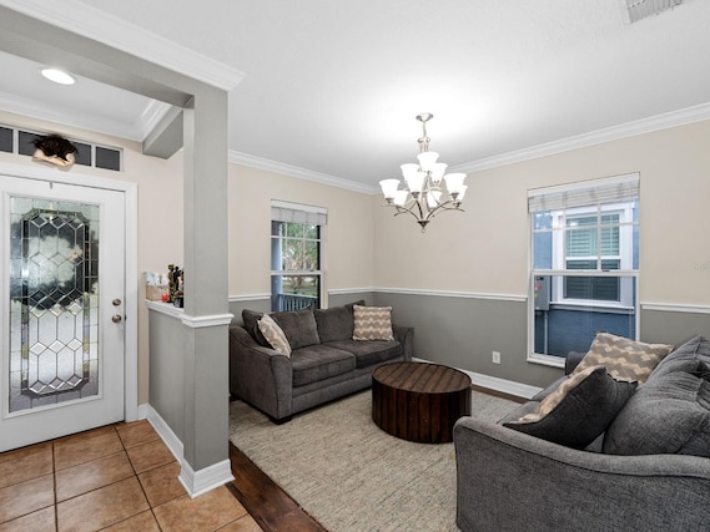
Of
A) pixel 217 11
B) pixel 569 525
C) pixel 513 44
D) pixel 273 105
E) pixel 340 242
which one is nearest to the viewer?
pixel 569 525

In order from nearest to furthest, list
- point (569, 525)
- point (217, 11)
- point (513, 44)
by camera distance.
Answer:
point (569, 525)
point (217, 11)
point (513, 44)

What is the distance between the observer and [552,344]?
3.85 metres

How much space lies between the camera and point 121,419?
296 cm

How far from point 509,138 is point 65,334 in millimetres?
4359

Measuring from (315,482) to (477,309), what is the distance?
109 inches

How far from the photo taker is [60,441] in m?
2.62

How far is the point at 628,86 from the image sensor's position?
8.18 feet

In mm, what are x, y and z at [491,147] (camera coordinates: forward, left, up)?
(3682, -1430, 1252)

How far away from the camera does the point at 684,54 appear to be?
2124 millimetres

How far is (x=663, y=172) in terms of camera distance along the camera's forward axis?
305 centimetres

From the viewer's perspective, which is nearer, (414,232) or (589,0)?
(589,0)

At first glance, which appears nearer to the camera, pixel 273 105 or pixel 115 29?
pixel 115 29

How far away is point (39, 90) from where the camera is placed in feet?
7.64

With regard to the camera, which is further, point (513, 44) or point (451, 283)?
point (451, 283)

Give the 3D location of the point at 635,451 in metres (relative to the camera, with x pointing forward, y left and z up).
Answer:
(1.31, -1.03, -0.69)

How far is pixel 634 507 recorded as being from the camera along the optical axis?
4.01ft

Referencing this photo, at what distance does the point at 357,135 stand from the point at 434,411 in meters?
2.54

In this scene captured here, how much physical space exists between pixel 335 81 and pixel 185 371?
217 centimetres

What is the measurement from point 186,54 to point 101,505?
106 inches

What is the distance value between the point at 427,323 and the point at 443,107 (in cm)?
280

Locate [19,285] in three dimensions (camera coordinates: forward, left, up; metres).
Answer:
(2.51, 2.57, -0.15)

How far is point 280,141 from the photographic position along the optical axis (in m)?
3.41
